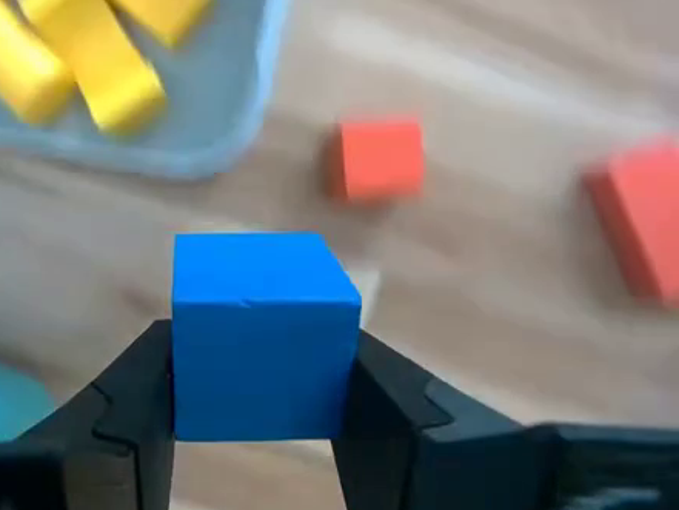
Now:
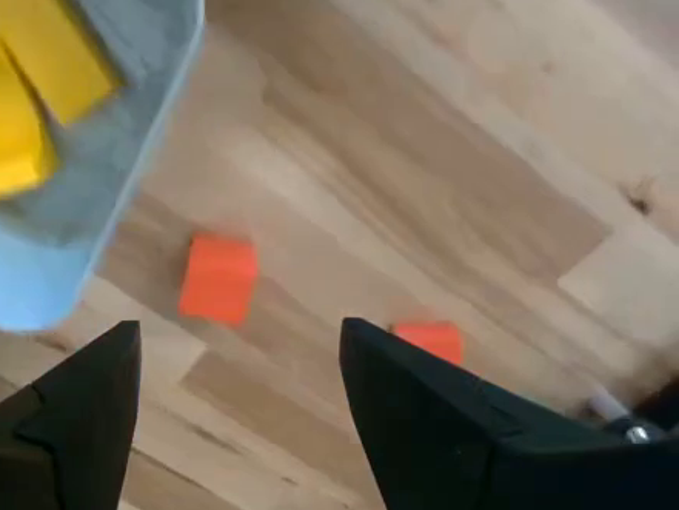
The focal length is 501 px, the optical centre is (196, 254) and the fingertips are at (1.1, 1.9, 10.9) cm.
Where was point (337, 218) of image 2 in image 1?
[465, 70]
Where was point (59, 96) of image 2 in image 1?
[152, 6]
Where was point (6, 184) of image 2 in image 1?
[127, 98]
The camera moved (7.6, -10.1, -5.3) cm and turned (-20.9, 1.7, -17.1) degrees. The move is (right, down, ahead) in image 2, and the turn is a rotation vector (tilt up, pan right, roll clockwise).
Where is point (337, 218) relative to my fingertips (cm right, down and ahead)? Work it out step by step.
In image 1: (465, 70)
Lens distortion: small
With the camera's turn undone = (465, 70) rotated by (20.9, -1.7, 17.1) degrees = (576, -59)
Disparity in y = -59 - 218 = -277 px
Pixels from centre = -59 - 254 = -313 px
Depth = (focal length * move down - pixels from centre * move ahead) / disparity = (501 * (-10.1) - (-313) * (-5.3)) / (-277) = (-5060.1 - 1658.9) / (-277) = -6719 / (-277) = 24.3 cm
Right of the camera = (x - centre x) * depth / focal length = (337 - 196) * 24.3 / 501 = 6.8 cm
Down from the camera = (y - centre y) * depth / focal length = (218 - 254) * 24.3 / 501 = -1.7 cm
Offset = (right, down, depth) - fingertips = (6.8, -1.7, 24.3) - (1.1, 1.9, 10.9) = (5.7, -3.6, 13.4) cm
If I closed now, would that point be between the fingertips? no
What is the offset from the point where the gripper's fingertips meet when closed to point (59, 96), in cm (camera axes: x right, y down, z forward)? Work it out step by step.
In image 1: (152, 6)
Lens distortion: small
With the camera's turn undone = (152, 6) rotated by (20.9, -1.7, 17.1) degrees = (253, -291)
Disparity in y = -291 - 96 = -387 px
Pixels from centre = -291 - 254 = -545 px
Depth = (focal length * move down - pixels from centre * move ahead) / disparity = (501 * (-10.1) - (-545) * (-5.3)) / (-387) = (-5060.1 - 2888.5) / (-387) = -7948.6 / (-387) = 20.5 cm
Right of the camera = (x - centre x) * depth / focal length = (59 - 196) * 20.5 / 501 = -5.6 cm
Down from the camera = (y - centre y) * depth / focal length = (96 - 254) * 20.5 / 501 = -6.5 cm
Offset = (right, down, depth) - fingertips = (-5.6, -6.5, 20.5) - (1.1, 1.9, 10.9) = (-6.7, -8.4, 9.6) cm
If I closed now, would that point be between the fingertips? no
